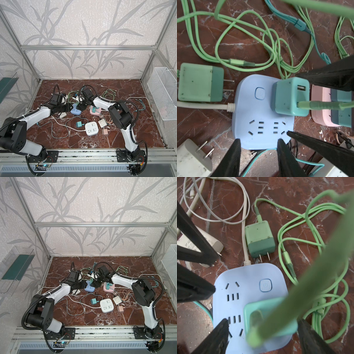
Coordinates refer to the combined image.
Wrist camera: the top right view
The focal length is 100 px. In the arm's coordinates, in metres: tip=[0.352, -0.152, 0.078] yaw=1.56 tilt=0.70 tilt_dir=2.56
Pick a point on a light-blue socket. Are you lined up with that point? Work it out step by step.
Light-blue socket: pixel (260, 122)
Where the gripper would land if lowered vertically: (245, 132)
Offset right in the image ≈ 0.022 m
Offset up in the image ≈ 0.010 m
Image right, in the arm's axes = (cos(yaw), sin(yaw)) = (cos(1.56), sin(1.56)) = (0.011, 1.000)
Image up, in the arm's axes = (-sin(yaw), cos(yaw)) = (-1.000, 0.011)
Move = offset right × image right + offset up × image up = 0.022 × (0.011, 1.000) + 0.010 × (-1.000, 0.011) = (-0.010, 0.022) m
Target = tip + move = (0.352, -0.152) + (-0.010, 0.022) = (0.342, -0.130) m
Distance to move = √((-0.010)² + 0.022²) = 0.024 m
Lined up (within 0.02 m)? 0.024 ≥ 0.02, so no
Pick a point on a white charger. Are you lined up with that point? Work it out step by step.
White charger: pixel (182, 161)
Where the gripper would land if lowered vertically: (245, 132)
Offset right in the image ≈ -0.068 m
Offset up in the image ≈ -0.020 m
Image right, in the arm's axes = (cos(yaw), sin(yaw)) = (cos(1.56), sin(1.56)) = (0.011, 1.000)
Image up, in the arm's axes = (-sin(yaw), cos(yaw)) = (-1.000, 0.011)
Move = offset right × image right + offset up × image up = -0.068 × (0.011, 1.000) + (-0.020) × (-1.000, 0.011) = (0.019, -0.068) m
Target = tip + move = (0.352, -0.152) + (0.019, -0.068) = (0.371, -0.220) m
Distance to move = √(0.019² + (-0.068)²) = 0.071 m
Lined up (within 0.02 m)? 0.071 ≥ 0.02, so no
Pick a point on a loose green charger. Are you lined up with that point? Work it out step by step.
Loose green charger: pixel (201, 84)
Where the gripper would land if lowered vertically: (245, 132)
Offset right in the image ≈ -0.054 m
Offset up in the image ≈ 0.057 m
Image right, in the arm's axes = (cos(yaw), sin(yaw)) = (cos(1.56), sin(1.56)) = (0.011, 1.000)
Image up, in the arm's axes = (-sin(yaw), cos(yaw)) = (-1.000, 0.011)
Move = offset right × image right + offset up × image up = -0.054 × (0.011, 1.000) + 0.057 × (-1.000, 0.011) = (-0.058, -0.053) m
Target = tip + move = (0.352, -0.152) + (-0.058, -0.053) = (0.294, -0.205) m
Distance to move = √((-0.058)² + (-0.053)²) = 0.079 m
Lined up (within 0.02 m)? 0.079 ≥ 0.02, so no
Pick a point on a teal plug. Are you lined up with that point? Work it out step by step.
Teal plug: pixel (289, 98)
Where the gripper would land if lowered vertically: (245, 132)
Offset right in the image ≈ 0.036 m
Offset up in the image ≈ 0.041 m
Image right, in the arm's axes = (cos(yaw), sin(yaw)) = (cos(1.56), sin(1.56)) = (0.011, 1.000)
Image up, in the arm's axes = (-sin(yaw), cos(yaw)) = (-1.000, 0.011)
Move = offset right × image right + offset up × image up = 0.036 × (0.011, 1.000) + 0.041 × (-1.000, 0.011) = (-0.041, 0.036) m
Target = tip + move = (0.352, -0.152) + (-0.041, 0.036) = (0.311, -0.116) m
Distance to move = √((-0.041)² + 0.036²) = 0.055 m
Lined up (within 0.02 m)? 0.055 ≥ 0.02, so no
